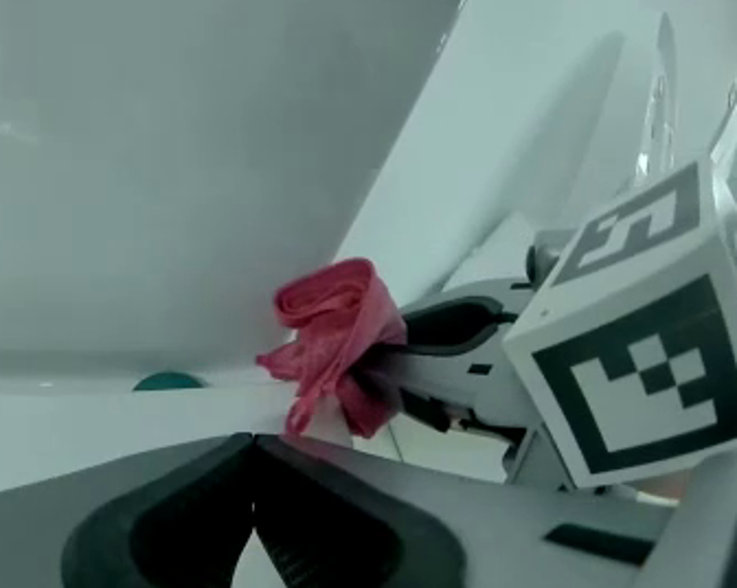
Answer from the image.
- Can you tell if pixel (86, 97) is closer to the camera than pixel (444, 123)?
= yes
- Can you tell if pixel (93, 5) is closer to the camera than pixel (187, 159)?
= yes
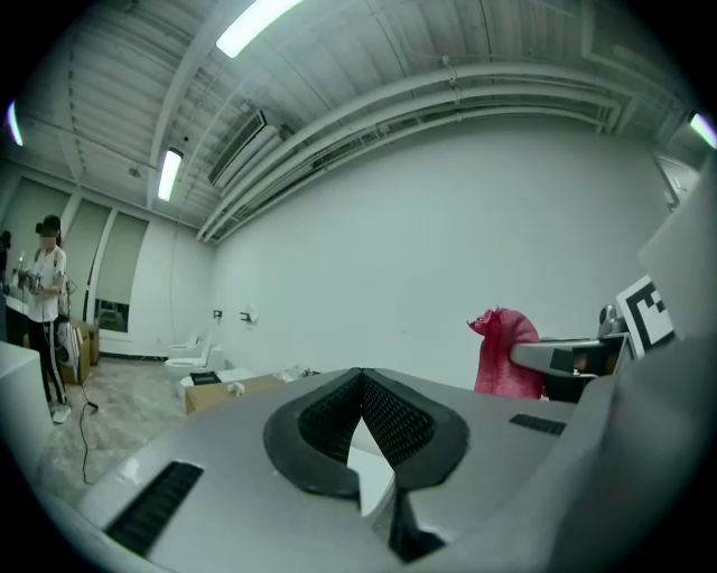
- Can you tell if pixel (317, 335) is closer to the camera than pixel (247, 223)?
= yes
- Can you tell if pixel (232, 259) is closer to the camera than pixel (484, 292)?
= no
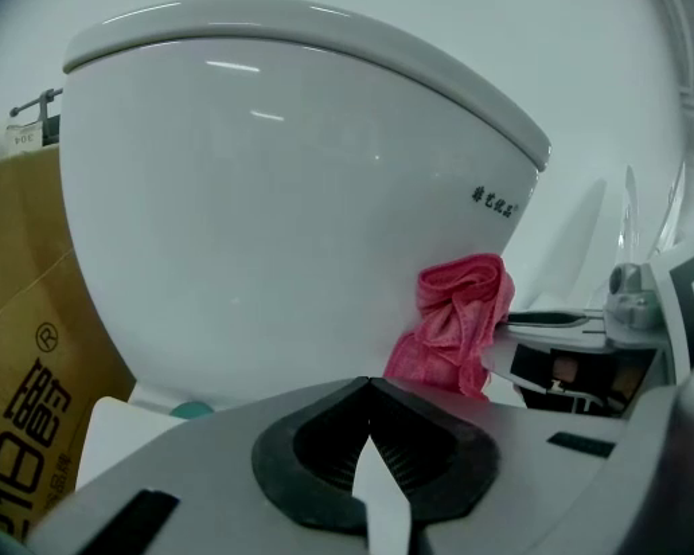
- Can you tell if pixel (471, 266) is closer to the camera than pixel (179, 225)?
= no
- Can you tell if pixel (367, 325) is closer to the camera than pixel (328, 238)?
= no
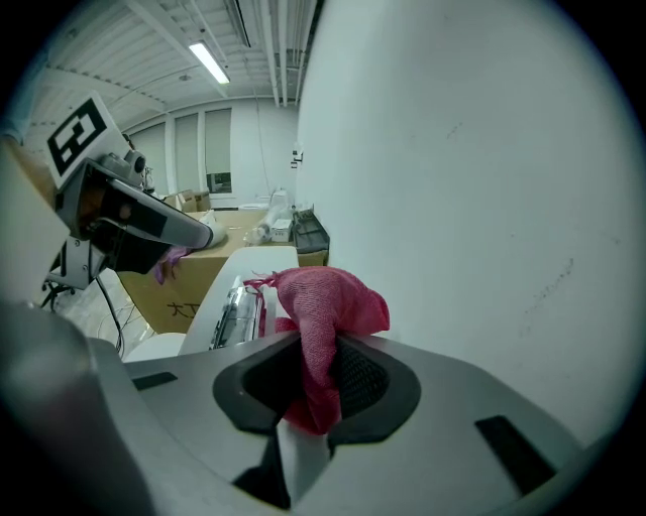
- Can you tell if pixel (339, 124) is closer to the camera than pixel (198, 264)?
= yes
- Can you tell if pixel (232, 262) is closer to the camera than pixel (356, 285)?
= no
